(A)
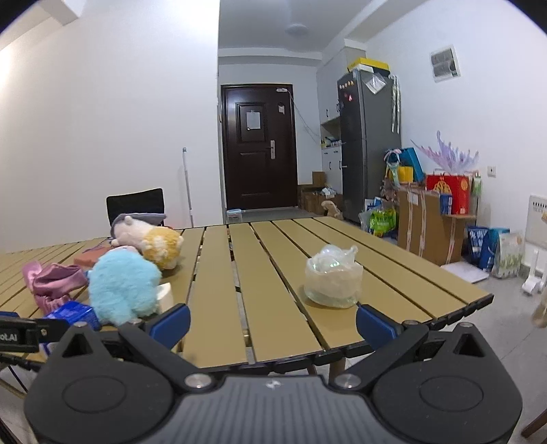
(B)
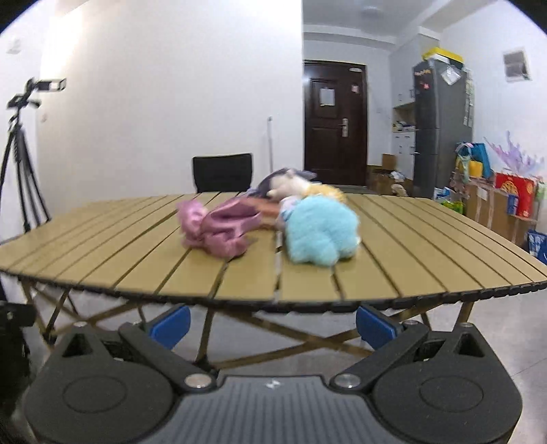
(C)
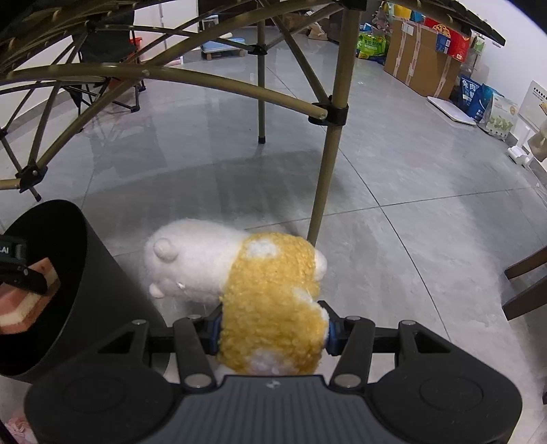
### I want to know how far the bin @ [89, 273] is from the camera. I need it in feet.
0.6 ft.

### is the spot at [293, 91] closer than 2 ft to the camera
Nope.

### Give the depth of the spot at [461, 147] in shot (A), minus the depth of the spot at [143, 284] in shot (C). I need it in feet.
3.8 ft.

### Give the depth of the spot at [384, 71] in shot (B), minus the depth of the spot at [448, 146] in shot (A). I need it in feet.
4.8 ft.

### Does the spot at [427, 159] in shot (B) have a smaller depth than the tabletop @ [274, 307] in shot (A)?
Nope.

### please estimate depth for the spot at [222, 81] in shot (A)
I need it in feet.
11.4 ft.

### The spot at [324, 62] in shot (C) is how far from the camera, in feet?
4.7 ft.

